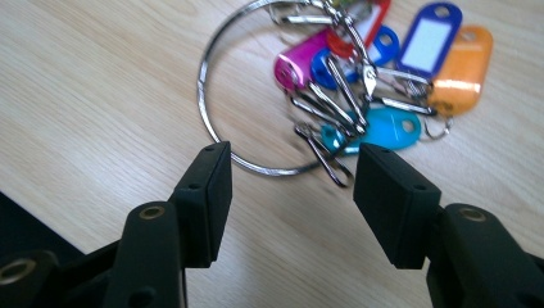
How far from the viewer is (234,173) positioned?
139 mm

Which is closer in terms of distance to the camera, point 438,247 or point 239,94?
point 438,247

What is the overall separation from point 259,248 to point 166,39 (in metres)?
0.122

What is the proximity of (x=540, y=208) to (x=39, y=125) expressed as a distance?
0.834 feet

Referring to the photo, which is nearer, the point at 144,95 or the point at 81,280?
the point at 81,280

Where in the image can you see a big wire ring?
(221, 96)

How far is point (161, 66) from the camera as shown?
15.0cm

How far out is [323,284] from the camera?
12.9cm

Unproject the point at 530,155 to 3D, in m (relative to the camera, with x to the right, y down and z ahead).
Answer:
(0.124, 0.001, 0.133)

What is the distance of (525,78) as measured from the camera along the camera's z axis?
0.139 metres

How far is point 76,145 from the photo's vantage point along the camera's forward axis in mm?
145

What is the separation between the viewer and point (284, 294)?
0.424ft

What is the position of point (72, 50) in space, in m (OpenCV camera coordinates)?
(-0.111, -0.058, 0.154)

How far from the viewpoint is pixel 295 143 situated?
14.0cm

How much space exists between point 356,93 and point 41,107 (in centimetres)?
16.6

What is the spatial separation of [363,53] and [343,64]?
0.011 meters

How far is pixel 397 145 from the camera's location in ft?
0.437

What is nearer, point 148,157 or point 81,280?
point 81,280
